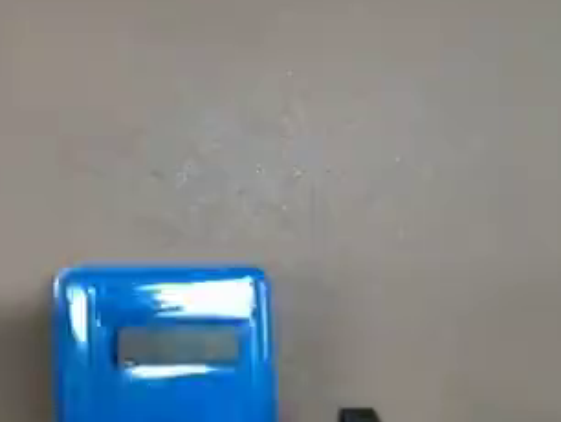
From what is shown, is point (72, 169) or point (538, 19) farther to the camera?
point (538, 19)

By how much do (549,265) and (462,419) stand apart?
0.050 metres

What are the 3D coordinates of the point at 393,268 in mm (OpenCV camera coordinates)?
(31, 16, 207)

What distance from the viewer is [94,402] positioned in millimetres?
160

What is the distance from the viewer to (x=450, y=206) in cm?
21.2

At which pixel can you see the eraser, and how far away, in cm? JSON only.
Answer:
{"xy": [167, 421], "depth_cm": 16.3}

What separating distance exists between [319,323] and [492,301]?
50mm

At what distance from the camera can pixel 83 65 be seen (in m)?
0.196

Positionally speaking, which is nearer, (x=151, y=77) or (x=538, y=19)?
(x=151, y=77)

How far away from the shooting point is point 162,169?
19.7 centimetres

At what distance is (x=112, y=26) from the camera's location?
0.198 m

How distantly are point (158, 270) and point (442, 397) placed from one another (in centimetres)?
9.1

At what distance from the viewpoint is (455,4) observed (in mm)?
218

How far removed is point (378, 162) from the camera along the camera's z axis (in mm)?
209

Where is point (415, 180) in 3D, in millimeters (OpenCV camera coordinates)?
(38, -9, 211)

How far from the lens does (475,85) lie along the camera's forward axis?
217 mm

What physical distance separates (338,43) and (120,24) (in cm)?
6.4
